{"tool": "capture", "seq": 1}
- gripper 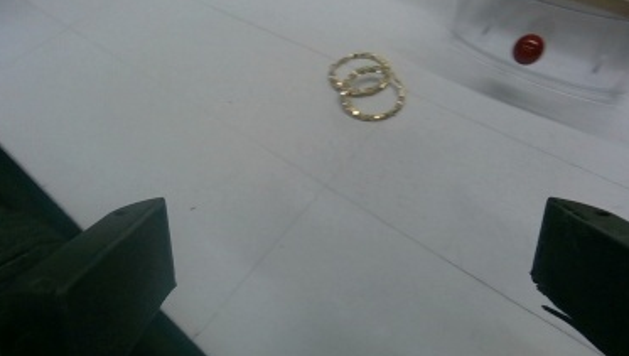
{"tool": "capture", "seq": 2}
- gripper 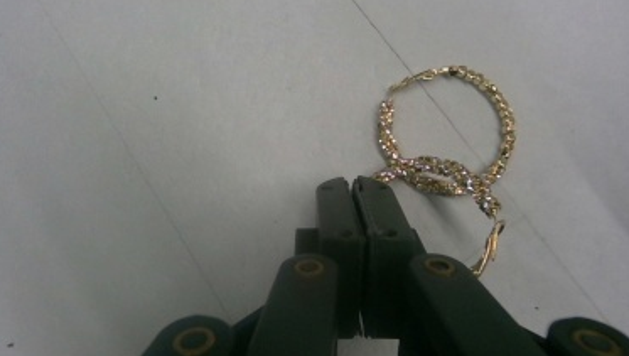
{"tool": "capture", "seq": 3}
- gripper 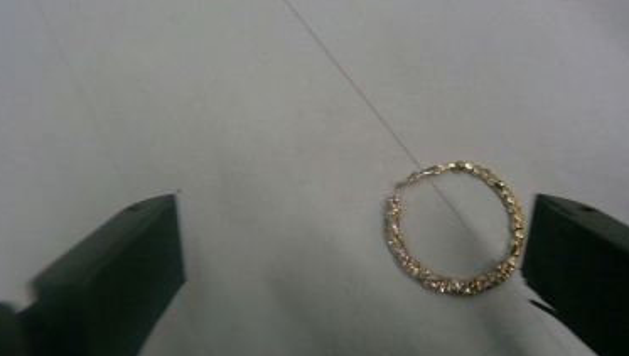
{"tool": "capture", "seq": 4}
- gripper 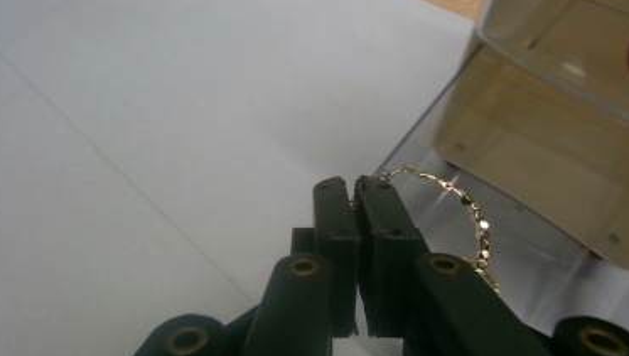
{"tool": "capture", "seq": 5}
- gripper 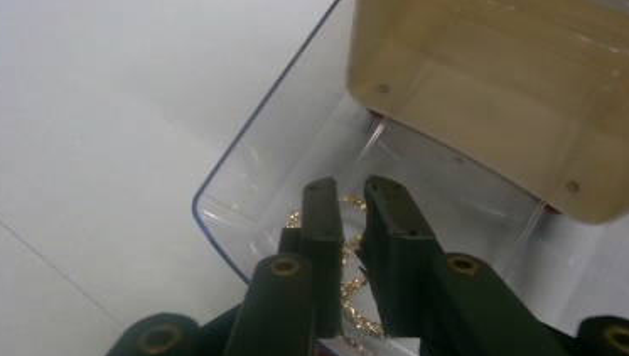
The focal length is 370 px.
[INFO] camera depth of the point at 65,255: 16.3 cm
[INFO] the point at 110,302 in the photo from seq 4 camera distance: 20.8 cm
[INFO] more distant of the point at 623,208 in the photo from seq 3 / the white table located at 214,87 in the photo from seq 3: The white table located at 214,87 in the photo from seq 3
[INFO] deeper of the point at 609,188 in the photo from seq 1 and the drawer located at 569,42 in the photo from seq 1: The drawer located at 569,42 in the photo from seq 1
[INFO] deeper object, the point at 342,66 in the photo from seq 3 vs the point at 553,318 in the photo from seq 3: The point at 342,66 in the photo from seq 3
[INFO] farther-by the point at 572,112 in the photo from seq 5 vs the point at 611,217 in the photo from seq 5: 2.6 cm
